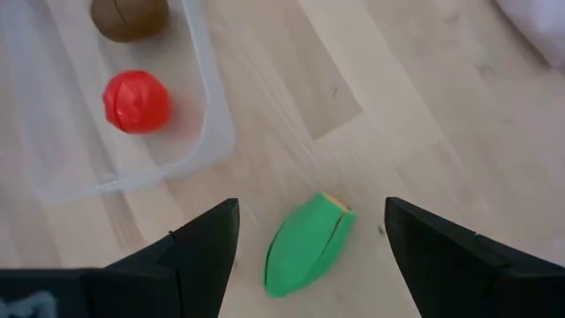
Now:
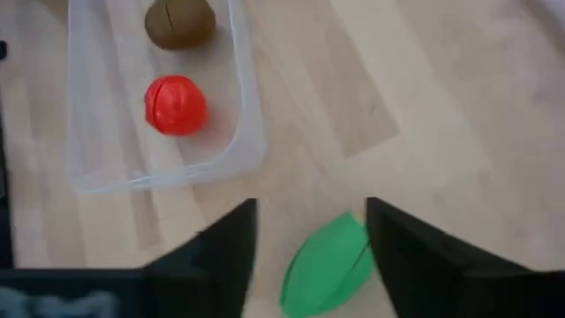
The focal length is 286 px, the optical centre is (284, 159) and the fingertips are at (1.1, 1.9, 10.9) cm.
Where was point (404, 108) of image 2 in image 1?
[365, 87]
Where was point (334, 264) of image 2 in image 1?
[310, 243]
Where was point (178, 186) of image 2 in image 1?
[151, 184]
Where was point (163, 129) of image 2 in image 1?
[127, 128]
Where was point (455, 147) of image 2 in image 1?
[413, 122]
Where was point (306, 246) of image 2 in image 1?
[283, 228]
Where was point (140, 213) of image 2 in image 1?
[115, 214]
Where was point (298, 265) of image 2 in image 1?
[277, 247]
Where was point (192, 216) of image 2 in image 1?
[169, 211]
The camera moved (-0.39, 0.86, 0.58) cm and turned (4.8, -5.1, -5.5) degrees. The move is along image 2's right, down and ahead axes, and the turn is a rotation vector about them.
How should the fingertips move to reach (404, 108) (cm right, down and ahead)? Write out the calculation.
Same point in image 1: (365, 87)
Lens distortion: small
With the camera's turn undone = (365, 87) rotated by (-4.8, 5.1, 5.5) degrees = (397, 120)
Parallax in y = 120 - 108 = 12 px
Pixels from centre = 120 - 159 = -39 px
Depth = (focal length * move down - pixels from centre * move ahead) / parallax = (286 * 0.86 - (-39) * 0.58) / 12 = (245.96 - (-22.62)) / 12 = 268.58 / 12 = 22.4 cm
Right of the camera = (x - centre x) * depth / focal length = (404 - 284) * 22.4 / 286 = 9.4 cm
Down from the camera = (y - centre y) * depth / focal length = (108 - 159) * 22.4 / 286 = -4.0 cm
From the fingertips = (right, down, depth) - fingertips = (9.4, -4.0, 22.4) - (1.1, 1.9, 10.9) = (8.3, -5.9, 11.5) cm
Would the fingertips close on that exact spot? no
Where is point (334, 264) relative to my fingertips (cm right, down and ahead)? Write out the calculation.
Same point in image 1: (310, 243)
Lens distortion: small
With the camera's turn undone = (310, 243) rotated by (-4.8, 5.1, 5.5) degrees = (327, 274)
Parallax in y = 274 - 264 = 10 px
Pixels from centre = 274 - 159 = 115 px
Depth = (focal length * move down - pixels from centre * move ahead) / parallax = (286 * 0.86 - 115 * 0.58) / 10 = (245.96 - 66.7) / 10 = 179.26 / 10 = 17.9 cm
Right of the camera = (x - centre x) * depth / focal length = (334 - 284) * 17.9 / 286 = 3.1 cm
Down from the camera = (y - centre y) * depth / focal length = (264 - 159) * 17.9 / 286 = 6.6 cm
From the fingertips = (right, down, depth) - fingertips = (3.1, 6.6, 17.9) - (1.1, 1.9, 10.9) = (2.0, 4.7, 7.0) cm
Would the fingertips close on that exact spot? no
